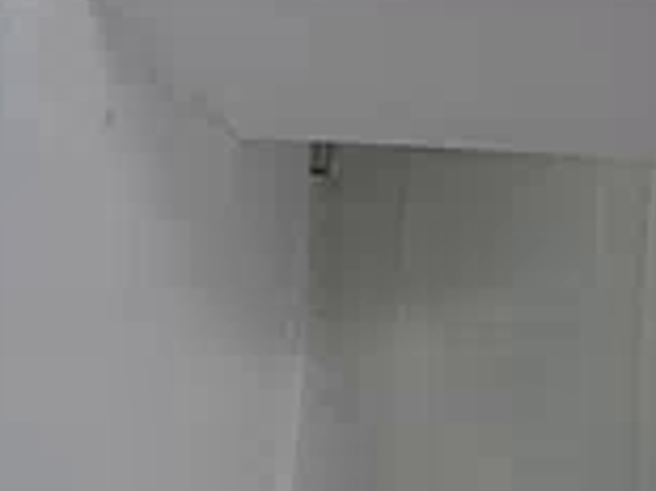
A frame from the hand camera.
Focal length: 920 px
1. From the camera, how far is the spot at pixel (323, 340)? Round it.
Somewhere near 1.04 m.
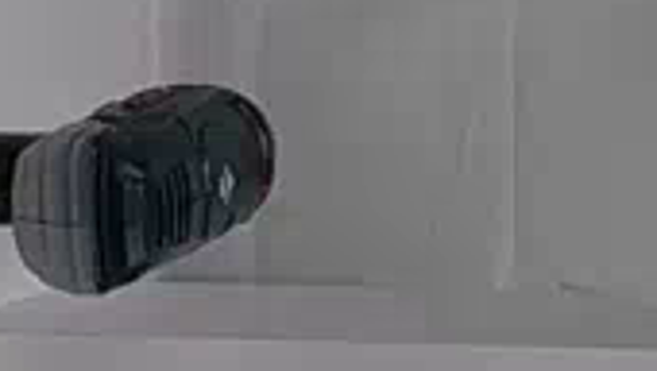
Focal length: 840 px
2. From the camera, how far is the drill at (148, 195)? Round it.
Somewhere near 0.20 m.
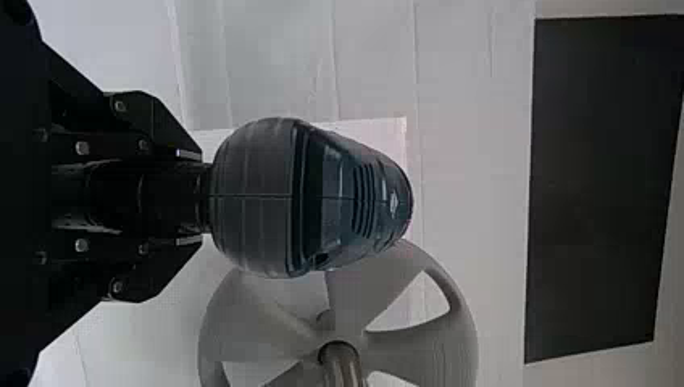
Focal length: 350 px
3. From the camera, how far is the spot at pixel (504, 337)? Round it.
Somewhere near 1.16 m.
